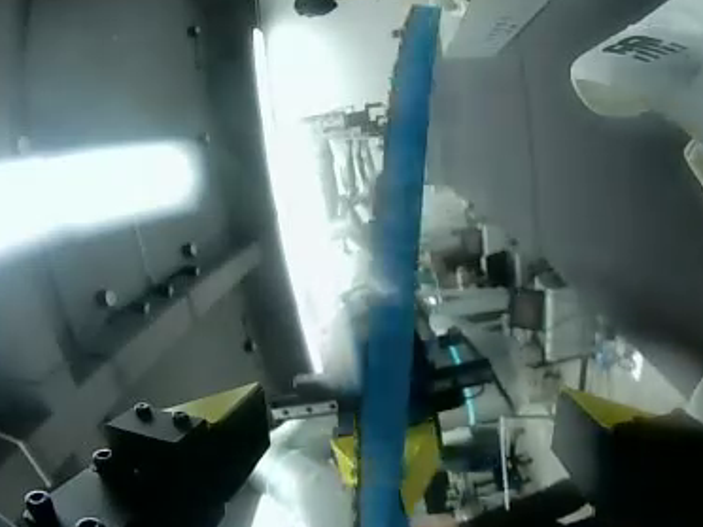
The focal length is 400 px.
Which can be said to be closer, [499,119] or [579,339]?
[499,119]

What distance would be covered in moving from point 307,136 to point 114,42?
2.209 m

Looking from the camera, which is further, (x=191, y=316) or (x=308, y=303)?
(x=308, y=303)

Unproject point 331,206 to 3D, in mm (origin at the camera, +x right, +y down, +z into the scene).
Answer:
(-86, -237, 1668)

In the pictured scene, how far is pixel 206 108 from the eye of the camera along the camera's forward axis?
4.085m

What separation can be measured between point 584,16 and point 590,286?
323mm

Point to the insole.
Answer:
(403, 208)

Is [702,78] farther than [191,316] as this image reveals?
No

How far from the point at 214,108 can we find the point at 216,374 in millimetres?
2985

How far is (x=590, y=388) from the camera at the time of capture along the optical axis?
1.986 m

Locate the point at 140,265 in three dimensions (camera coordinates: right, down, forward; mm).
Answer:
(-1686, 27, 2864)

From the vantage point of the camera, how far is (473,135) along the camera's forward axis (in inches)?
39.31

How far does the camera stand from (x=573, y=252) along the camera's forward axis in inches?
18.48

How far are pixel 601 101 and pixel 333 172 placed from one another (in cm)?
164.5

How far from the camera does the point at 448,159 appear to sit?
1573mm

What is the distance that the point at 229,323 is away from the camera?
421.3 centimetres

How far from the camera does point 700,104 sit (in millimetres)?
61

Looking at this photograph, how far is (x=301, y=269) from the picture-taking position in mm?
4741
